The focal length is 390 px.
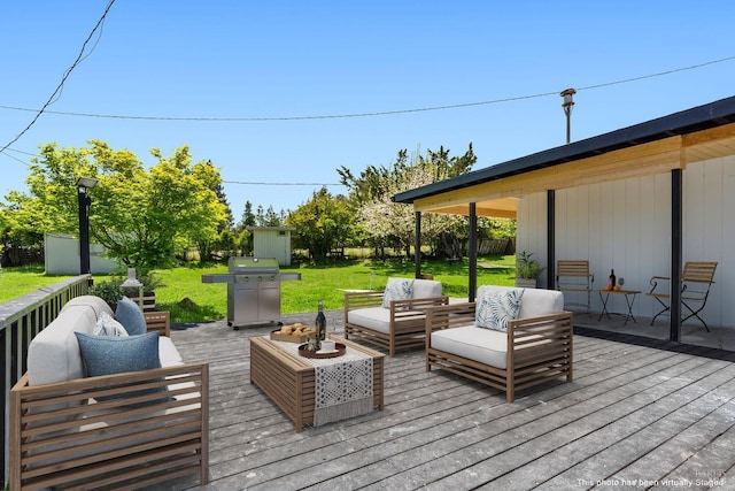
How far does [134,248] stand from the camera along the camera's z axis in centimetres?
696

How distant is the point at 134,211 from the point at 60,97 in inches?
102

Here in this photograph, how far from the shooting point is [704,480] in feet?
6.35

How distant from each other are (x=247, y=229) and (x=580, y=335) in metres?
15.9

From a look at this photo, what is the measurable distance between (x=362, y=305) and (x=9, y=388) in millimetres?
3765

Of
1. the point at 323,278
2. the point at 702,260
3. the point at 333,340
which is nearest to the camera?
the point at 333,340

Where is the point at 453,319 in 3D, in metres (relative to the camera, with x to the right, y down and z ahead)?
(0.88, 0.76, 3.99)

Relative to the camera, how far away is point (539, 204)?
26.5 ft

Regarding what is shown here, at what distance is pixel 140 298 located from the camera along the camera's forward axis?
438cm

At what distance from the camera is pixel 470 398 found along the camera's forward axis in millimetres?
3002

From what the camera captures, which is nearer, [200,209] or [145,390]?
[145,390]

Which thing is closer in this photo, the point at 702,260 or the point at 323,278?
the point at 702,260

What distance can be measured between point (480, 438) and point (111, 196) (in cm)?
720

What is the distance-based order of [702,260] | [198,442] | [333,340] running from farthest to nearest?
[702,260]
[333,340]
[198,442]

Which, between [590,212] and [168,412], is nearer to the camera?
[168,412]

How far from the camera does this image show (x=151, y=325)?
3697mm

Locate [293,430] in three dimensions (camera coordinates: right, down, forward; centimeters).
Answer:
(-48, 119, 248)

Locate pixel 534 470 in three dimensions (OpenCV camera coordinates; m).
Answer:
(0.87, 1.17, 2.01)

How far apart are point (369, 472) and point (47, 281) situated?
615 inches

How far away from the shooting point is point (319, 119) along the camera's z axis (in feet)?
44.6

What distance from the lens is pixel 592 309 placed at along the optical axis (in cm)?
716

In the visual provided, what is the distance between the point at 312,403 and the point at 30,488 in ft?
4.60

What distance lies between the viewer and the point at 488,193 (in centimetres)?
679
